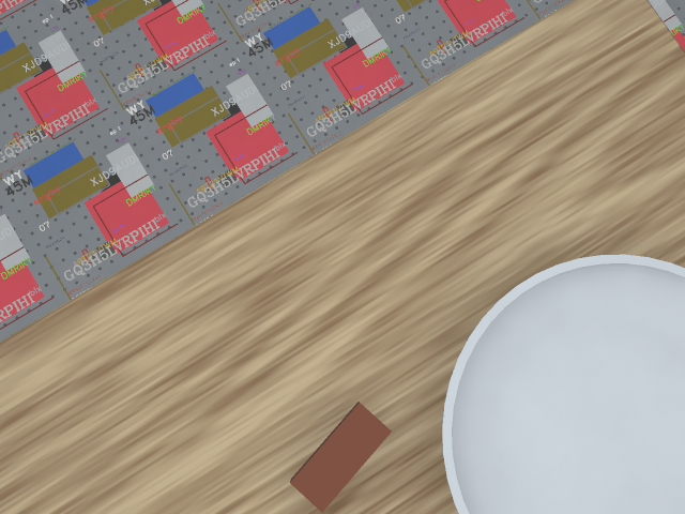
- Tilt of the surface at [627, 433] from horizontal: 0 degrees
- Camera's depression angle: 81 degrees
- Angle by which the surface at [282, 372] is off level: 0 degrees
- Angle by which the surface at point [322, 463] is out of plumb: 90 degrees
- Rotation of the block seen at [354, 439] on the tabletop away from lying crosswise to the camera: 48 degrees
